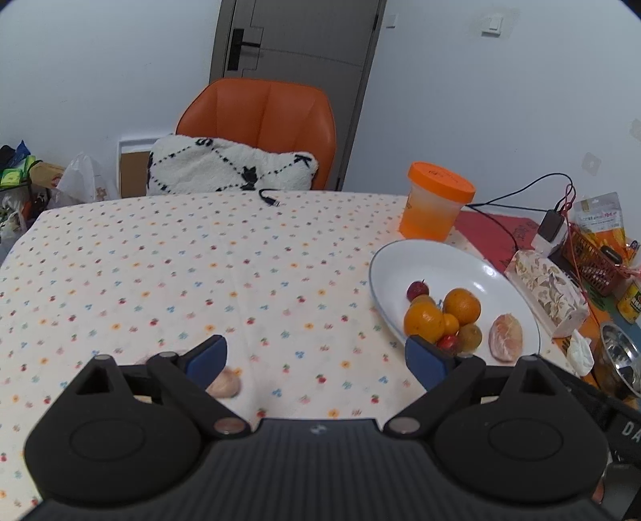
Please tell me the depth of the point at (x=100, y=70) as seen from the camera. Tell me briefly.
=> Somewhere near 920 millimetres.
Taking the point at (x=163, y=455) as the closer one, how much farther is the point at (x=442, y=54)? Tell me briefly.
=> Roughly 885 millimetres.
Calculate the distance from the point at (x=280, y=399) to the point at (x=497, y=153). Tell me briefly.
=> Straight line: 1014 millimetres.
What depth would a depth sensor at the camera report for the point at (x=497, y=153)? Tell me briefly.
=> 824 millimetres or so.
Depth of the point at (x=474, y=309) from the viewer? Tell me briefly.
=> Somewhere near 263 millimetres.
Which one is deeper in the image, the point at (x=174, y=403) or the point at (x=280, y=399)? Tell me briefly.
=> The point at (x=280, y=399).
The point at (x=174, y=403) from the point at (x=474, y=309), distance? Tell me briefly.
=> Around 273 millimetres.
